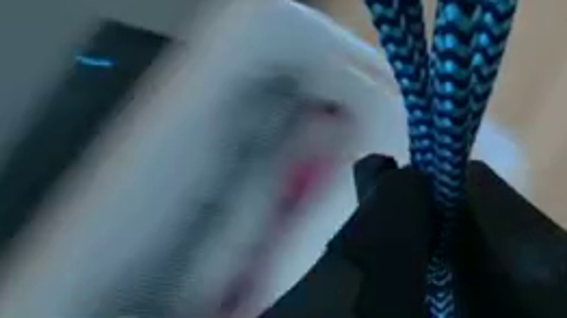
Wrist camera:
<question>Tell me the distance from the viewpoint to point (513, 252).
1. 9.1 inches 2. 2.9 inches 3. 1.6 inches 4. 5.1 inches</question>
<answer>2.</answer>
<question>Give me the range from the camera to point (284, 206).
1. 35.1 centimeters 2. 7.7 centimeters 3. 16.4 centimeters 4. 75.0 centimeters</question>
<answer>1.</answer>
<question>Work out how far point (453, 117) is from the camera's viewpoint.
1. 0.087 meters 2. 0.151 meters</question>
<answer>1.</answer>
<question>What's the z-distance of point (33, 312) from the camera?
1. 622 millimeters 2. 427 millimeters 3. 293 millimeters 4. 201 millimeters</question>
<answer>3.</answer>
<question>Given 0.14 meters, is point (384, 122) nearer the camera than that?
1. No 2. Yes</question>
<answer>1.</answer>
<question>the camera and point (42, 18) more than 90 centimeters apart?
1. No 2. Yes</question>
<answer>2.</answer>
